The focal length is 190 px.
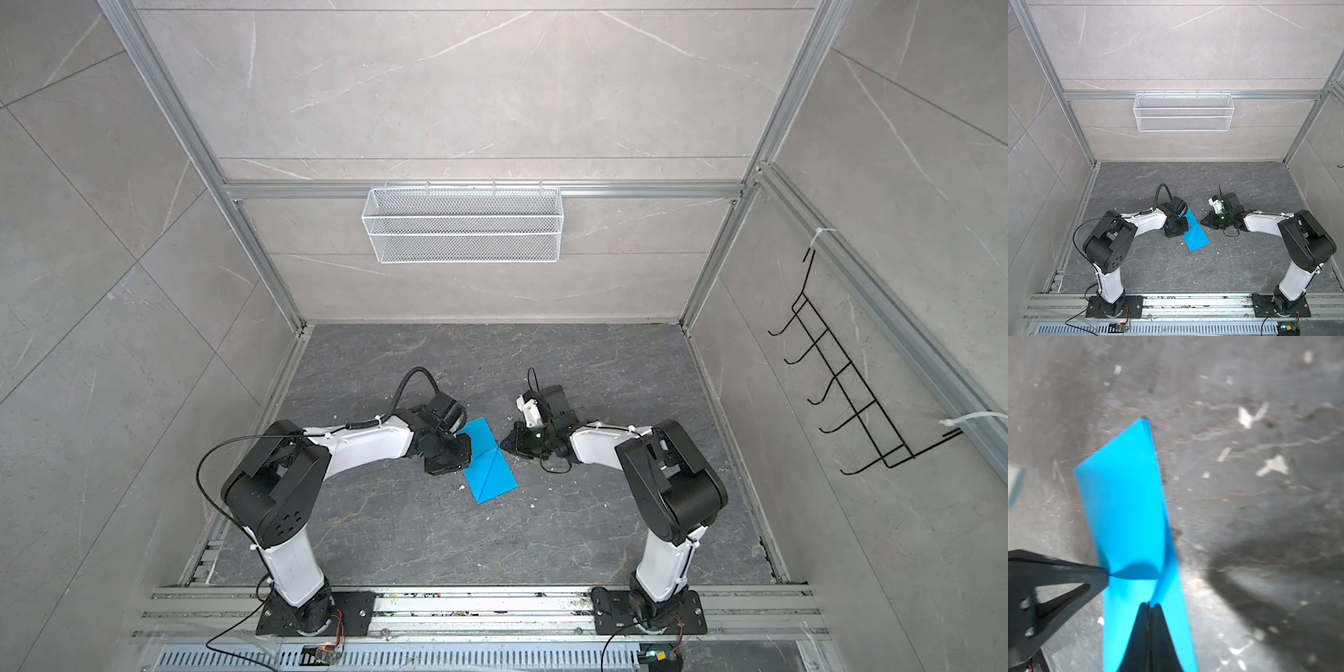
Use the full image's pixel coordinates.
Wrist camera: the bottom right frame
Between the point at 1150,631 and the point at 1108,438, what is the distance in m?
0.138

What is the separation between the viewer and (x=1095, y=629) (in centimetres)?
19.3

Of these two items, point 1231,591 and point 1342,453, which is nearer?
point 1342,453

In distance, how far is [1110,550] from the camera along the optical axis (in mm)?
163

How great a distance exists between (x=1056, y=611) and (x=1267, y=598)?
0.503ft

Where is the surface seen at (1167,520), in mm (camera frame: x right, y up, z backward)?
(-6, -10, -123)

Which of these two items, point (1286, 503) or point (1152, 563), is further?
point (1152, 563)

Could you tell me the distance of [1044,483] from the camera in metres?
0.267

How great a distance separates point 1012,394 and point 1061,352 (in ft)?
0.865

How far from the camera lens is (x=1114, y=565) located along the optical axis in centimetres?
16.1

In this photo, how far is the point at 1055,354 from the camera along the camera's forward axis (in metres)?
0.212

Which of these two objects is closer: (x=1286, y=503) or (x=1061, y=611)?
(x=1286, y=503)

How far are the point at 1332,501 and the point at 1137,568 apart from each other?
117 millimetres

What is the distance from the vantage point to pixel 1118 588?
0.518ft

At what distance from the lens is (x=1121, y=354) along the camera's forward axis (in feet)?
0.459

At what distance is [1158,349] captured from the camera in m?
0.118

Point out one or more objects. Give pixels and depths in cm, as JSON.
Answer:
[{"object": "top layer there", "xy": [1127, 510], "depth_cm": 14.5}]

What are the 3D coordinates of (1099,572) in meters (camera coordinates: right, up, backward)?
(-0.068, -0.057, -0.160)
